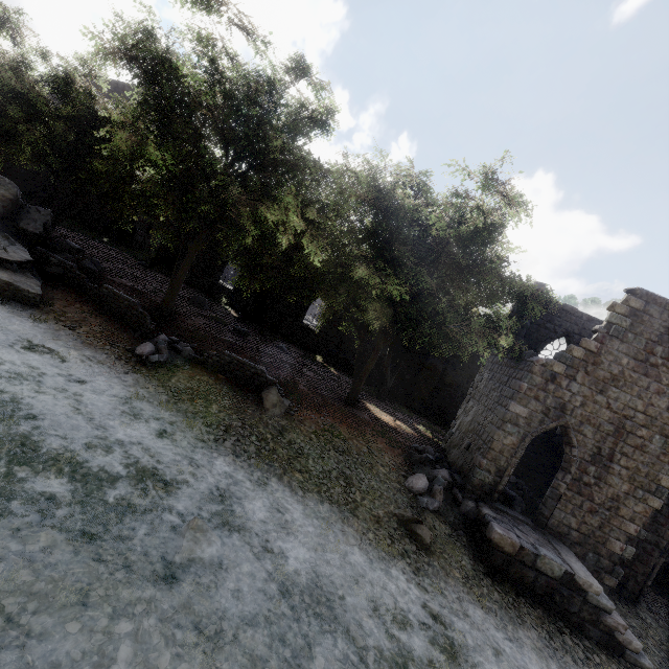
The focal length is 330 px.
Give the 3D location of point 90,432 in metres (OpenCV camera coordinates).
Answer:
(-6.07, 2.43, 8.31)

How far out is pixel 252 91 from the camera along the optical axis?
12266 mm

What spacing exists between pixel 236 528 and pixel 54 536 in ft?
11.2

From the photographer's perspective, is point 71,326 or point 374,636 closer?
point 374,636

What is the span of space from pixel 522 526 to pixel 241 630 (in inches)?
425

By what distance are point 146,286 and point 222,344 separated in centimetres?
649

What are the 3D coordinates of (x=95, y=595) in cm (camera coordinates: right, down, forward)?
(-393, 429, 551)

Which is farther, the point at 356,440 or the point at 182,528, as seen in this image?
the point at 356,440

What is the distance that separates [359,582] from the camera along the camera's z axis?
8.08 meters

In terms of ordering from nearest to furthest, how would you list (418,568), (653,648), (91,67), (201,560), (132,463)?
(201,560) → (132,463) → (418,568) → (653,648) → (91,67)

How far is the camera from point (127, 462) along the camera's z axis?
8.02m

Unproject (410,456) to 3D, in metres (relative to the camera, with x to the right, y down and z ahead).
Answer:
(3.29, 5.29, 14.54)

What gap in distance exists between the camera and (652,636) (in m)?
11.8

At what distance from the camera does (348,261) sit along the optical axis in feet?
46.9

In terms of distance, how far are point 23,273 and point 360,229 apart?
43.9 feet

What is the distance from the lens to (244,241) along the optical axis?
515 inches

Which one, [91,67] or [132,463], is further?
[91,67]

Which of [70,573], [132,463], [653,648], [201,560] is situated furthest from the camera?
[653,648]

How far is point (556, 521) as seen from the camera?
497 inches

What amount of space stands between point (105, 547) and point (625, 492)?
16.2m

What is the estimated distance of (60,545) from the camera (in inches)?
232

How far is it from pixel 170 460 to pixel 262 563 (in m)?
3.44

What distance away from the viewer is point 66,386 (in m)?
9.34
